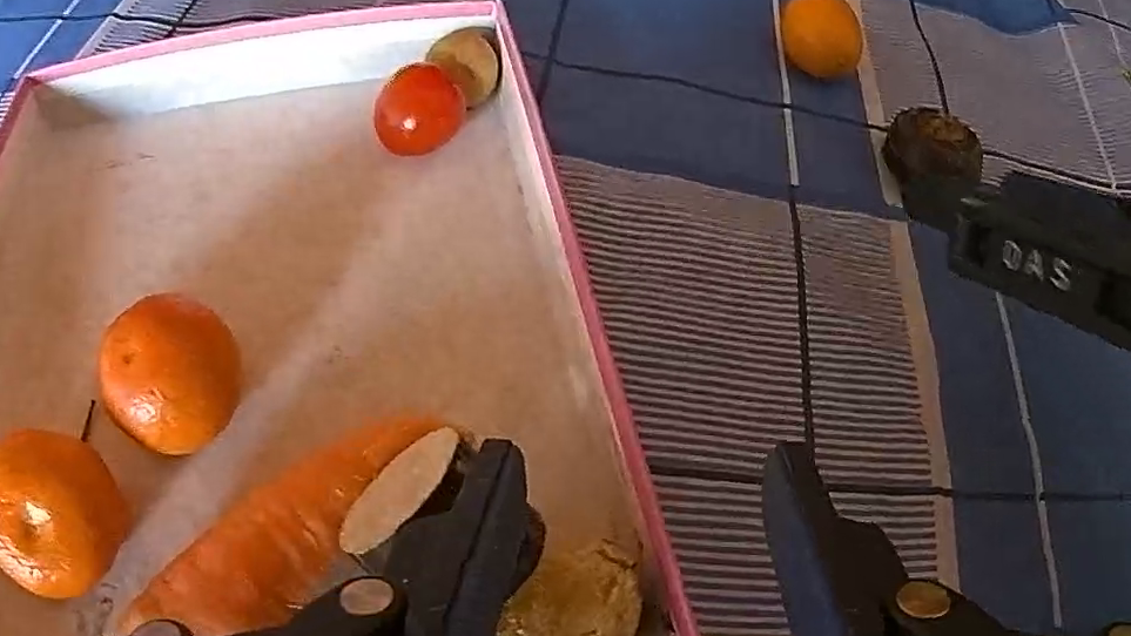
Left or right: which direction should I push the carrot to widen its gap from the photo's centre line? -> Left
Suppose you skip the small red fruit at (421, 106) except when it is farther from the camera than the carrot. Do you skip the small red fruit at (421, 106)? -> No
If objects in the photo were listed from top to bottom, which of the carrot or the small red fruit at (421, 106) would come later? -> The carrot
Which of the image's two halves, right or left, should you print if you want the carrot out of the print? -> Right
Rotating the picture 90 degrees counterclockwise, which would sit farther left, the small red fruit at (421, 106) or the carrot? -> The small red fruit
